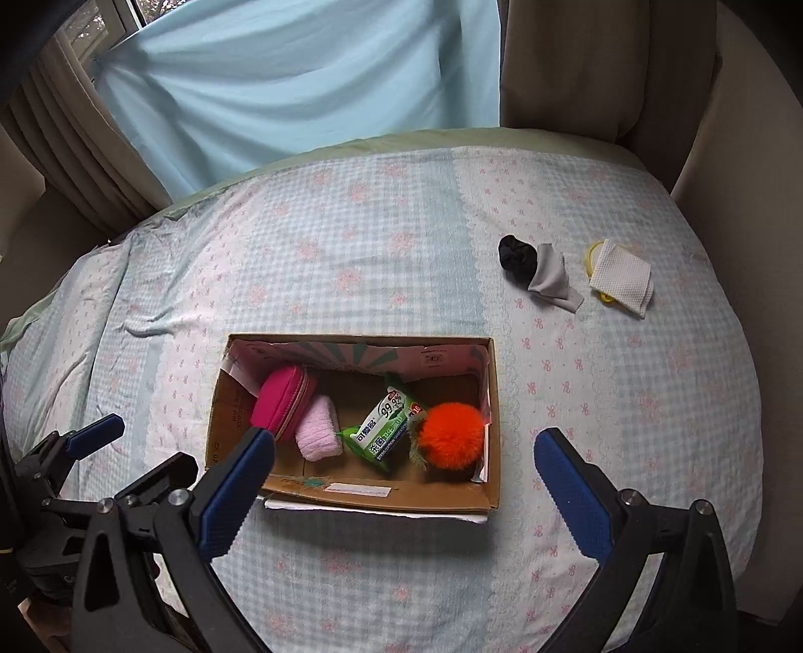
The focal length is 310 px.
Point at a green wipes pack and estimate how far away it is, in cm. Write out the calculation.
Position in the image: (384, 425)
Opposite edges: (360, 456), (401, 390)
Span in the image = √((401 - 360)² + (456 - 390)²) = 78 px
Physical span ≈ 9.2 cm
Depth = focal length · physical span / span in the image = 310 · 9.2 / 78 = 36.6 cm
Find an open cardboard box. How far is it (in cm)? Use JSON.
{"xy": [495, 472], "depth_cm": 25.6}
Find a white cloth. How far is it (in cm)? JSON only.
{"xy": [623, 277], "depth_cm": 38.1}
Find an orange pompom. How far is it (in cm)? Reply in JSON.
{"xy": [452, 435], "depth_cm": 30.2}
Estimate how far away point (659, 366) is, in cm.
33.9
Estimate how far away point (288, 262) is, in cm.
51.5
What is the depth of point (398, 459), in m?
0.36
